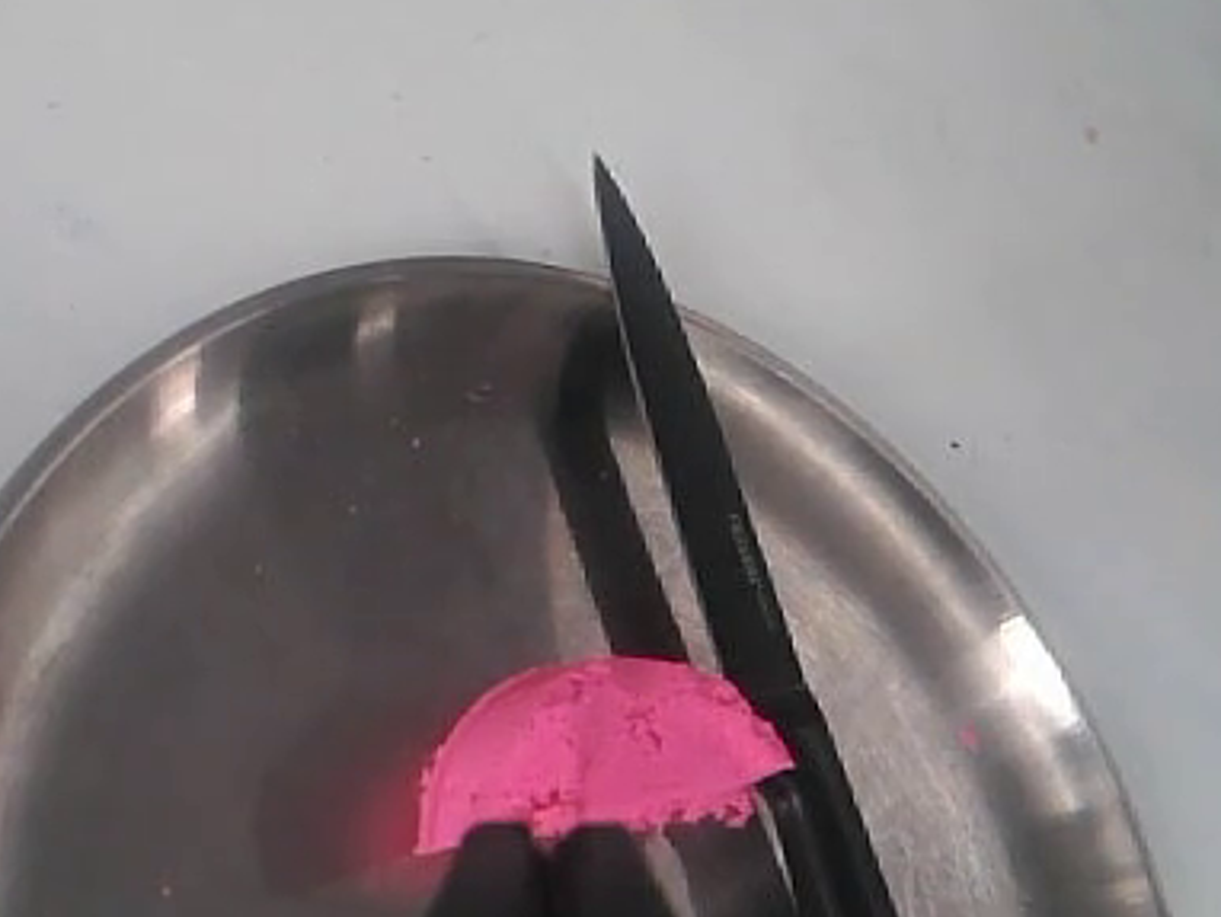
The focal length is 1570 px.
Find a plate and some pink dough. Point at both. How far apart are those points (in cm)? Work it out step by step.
Plate: at (365, 496), depth ≈ 28.6 cm
Pink dough: at (631, 742), depth ≈ 26.0 cm
Difference across the image ≈ 6.2 cm
Depth difference = 28.6 − 26.0 = 2.6 cm
Distance = √(difference across the image² + depth difference²) = √(6.2² + 2.6²) = 6.7 cm
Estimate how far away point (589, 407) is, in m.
0.321
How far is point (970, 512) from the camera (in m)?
0.378
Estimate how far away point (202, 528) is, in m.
0.265
